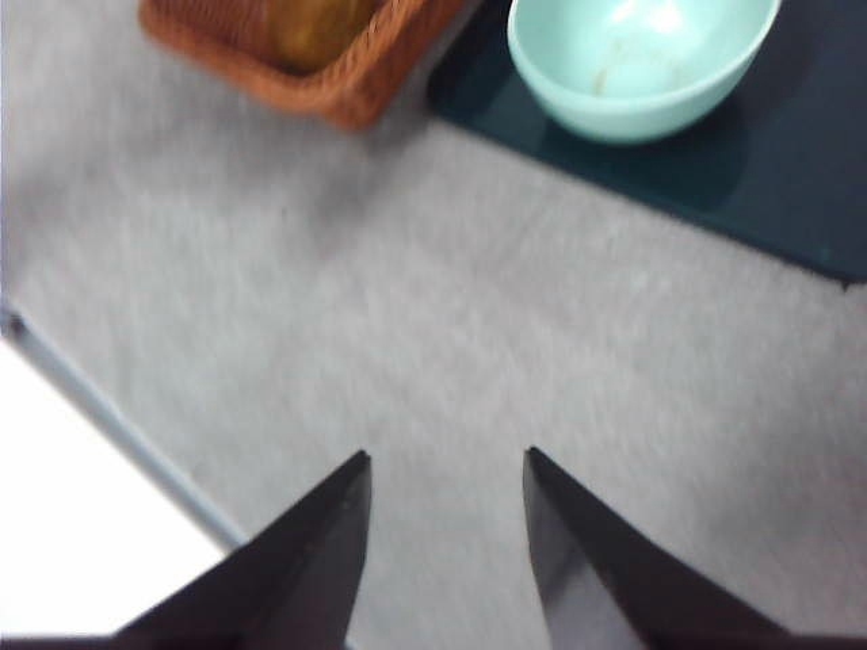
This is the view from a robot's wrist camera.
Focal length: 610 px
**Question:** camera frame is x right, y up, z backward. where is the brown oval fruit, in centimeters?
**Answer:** -8.2, 18.0, -38.1

